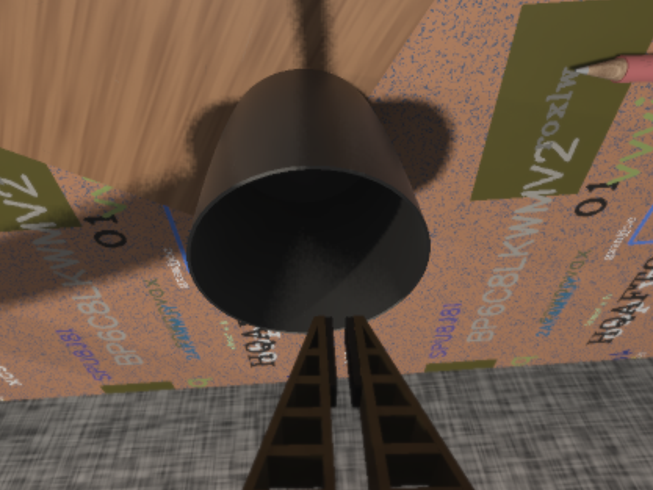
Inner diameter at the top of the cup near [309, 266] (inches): 3.7
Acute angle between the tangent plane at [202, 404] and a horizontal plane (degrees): 90
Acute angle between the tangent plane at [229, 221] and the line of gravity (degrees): 3
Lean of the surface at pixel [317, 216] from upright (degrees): 6
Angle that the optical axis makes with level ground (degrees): 45
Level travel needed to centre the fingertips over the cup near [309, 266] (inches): 0.8
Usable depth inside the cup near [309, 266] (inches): 3.7
